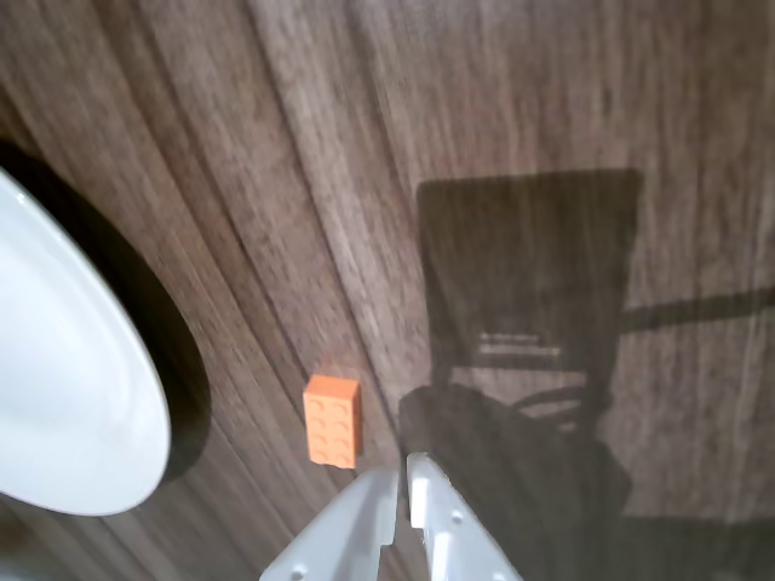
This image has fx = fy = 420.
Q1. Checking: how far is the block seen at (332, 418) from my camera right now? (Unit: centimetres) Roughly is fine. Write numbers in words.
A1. Fifteen centimetres.

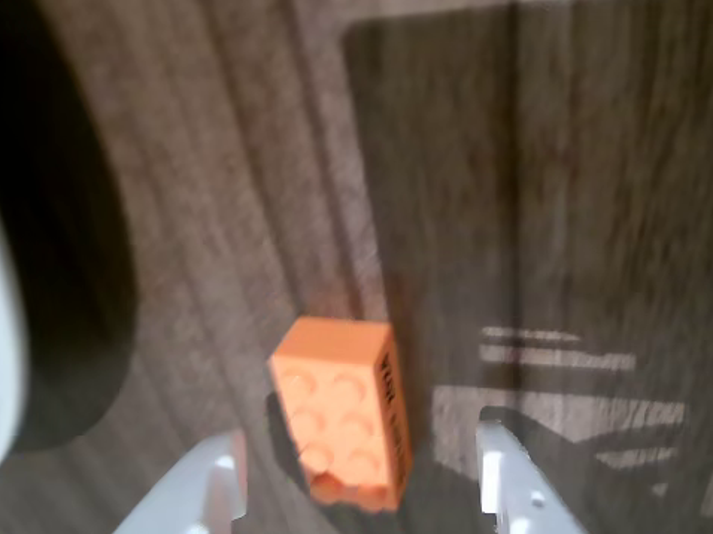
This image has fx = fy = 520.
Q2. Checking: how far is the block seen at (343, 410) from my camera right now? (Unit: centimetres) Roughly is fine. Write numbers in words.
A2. Nine centimetres.

